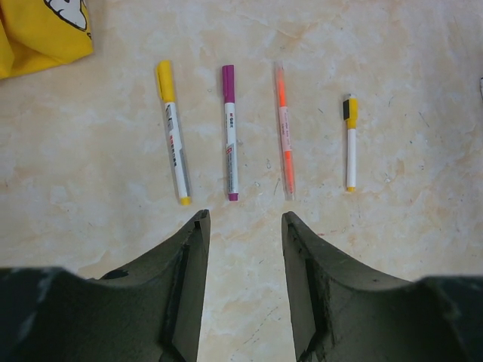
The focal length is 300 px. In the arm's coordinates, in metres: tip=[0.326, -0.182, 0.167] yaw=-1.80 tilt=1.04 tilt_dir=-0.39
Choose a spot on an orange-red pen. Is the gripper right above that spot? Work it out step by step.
Orange-red pen: pixel (289, 175)
Spot straight below the gripper: (209, 222)
Offset right in the picture ≈ 0.084 m
Offset up in the picture ≈ 0.049 m
Picture right, in the arm's axes = (cos(yaw), sin(yaw)) = (cos(-1.80), sin(-1.80)) = (-0.227, -0.974)
Picture up, in the arm's axes = (-sin(yaw), cos(yaw)) = (0.974, -0.227)
Move = offset right × picture right + offset up × picture up = 0.084 × (-0.227, -0.974) + 0.049 × (0.974, -0.227) = (0.029, -0.093) m
Goal = tip + move = (0.326, -0.182) + (0.029, -0.093) = (0.355, -0.275) m
Distance to move = √(0.029² + (-0.093)²) = 0.097 m
Lined up (within 0.02 m)? 0.097 ≥ 0.02, so no
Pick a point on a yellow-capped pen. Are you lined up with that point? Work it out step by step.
Yellow-capped pen: pixel (164, 75)
Spot straight below the gripper: (209, 222)
Offset right in the picture ≈ -0.048 m
Offset up in the picture ≈ 0.141 m
Picture right, in the arm's axes = (cos(yaw), sin(yaw)) = (cos(-1.80), sin(-1.80)) = (-0.227, -0.974)
Picture up, in the arm's axes = (-sin(yaw), cos(yaw)) = (0.974, -0.227)
Move = offset right × picture right + offset up × picture up = -0.048 × (-0.227, -0.974) + 0.141 × (0.974, -0.227) = (0.148, 0.015) m
Goal = tip + move = (0.326, -0.182) + (0.148, 0.015) = (0.474, -0.167) m
Distance to move = √(0.148² + 0.015²) = 0.149 m
Lined up (within 0.02 m)? 0.149 ≥ 0.02, so no
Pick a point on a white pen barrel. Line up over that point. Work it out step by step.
White pen barrel: pixel (351, 132)
Spot straight below the gripper: (209, 222)
Offset right in the picture ≈ 0.160 m
Offset up in the picture ≈ 0.102 m
Picture right, in the arm's axes = (cos(yaw), sin(yaw)) = (cos(-1.80), sin(-1.80)) = (-0.227, -0.974)
Picture up, in the arm's axes = (-sin(yaw), cos(yaw)) = (0.974, -0.227)
Move = offset right × picture right + offset up × picture up = 0.160 × (-0.227, -0.974) + 0.102 × (0.974, -0.227) = (0.063, -0.179) m
Goal = tip + move = (0.326, -0.182) + (0.063, -0.179) = (0.389, -0.361) m
Distance to move = √(0.063² + (-0.179)²) = 0.190 m
Already lined up (within 0.02 m)? 0.190 ≥ 0.02, so no
